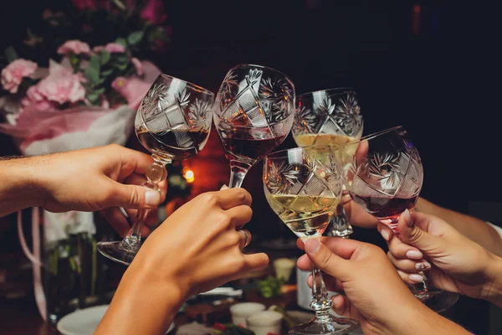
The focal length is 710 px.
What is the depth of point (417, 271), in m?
0.71
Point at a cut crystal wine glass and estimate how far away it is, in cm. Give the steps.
Location: (166, 143)
Edges: (119, 262), (189, 83)
Apparent span = sqrt((189 - 119)^2 + (262 - 83)^2) = 192 px
Real span ≈ 18.0 cm
Distance = focal length * real span / apparent span = 710 * 18.0 / 192 = 66.6 cm
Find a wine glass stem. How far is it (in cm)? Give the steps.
Location: (142, 214)
Edges: (129, 249), (160, 160)
Apparent span = sqrt((160 - 129)^2 + (249 - 160)^2) = 94 px
Real span ≈ 9.4 cm
Distance = focal length * real span / apparent span = 710 * 9.4 / 94 = 71.0 cm
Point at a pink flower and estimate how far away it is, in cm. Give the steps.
Location: (61, 85)
Edges: (43, 79), (84, 94)
Apparent span = sqrt((84 - 43)^2 + (94 - 79)^2) = 44 px
Real span ≈ 5.5 cm
Distance = focal length * real span / apparent span = 710 * 5.5 / 44 = 88.8 cm
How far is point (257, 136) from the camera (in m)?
0.66
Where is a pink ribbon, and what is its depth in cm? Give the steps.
Location: (34, 258)
Edges: (33, 208), (44, 321)
Apparent span = sqrt((44 - 33)^2 + (321 - 208)^2) = 114 px
Real span ≈ 14.5 cm
Distance = focal length * real span / apparent span = 710 * 14.5 / 114 = 90.3 cm
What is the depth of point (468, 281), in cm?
75.7
